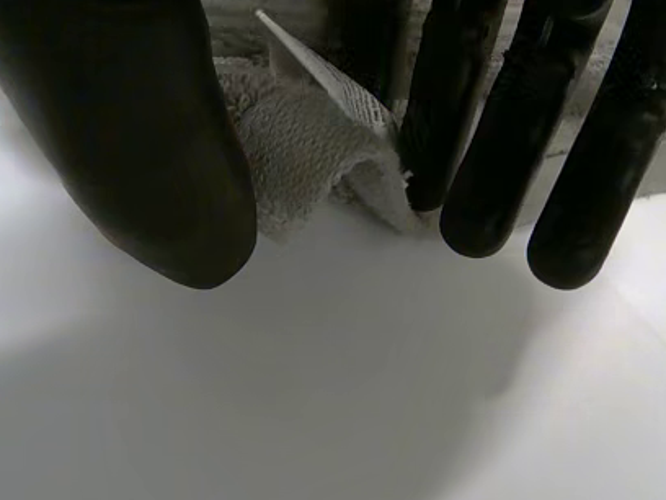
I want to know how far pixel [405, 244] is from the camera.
I'd say 0.162 meters.
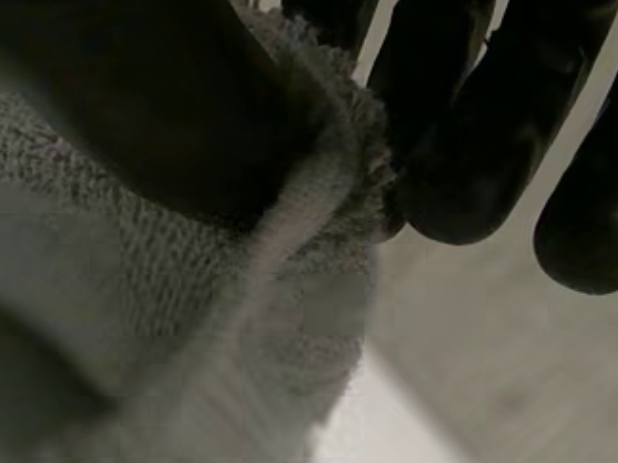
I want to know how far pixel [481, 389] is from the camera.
I'd say 0.681 meters.
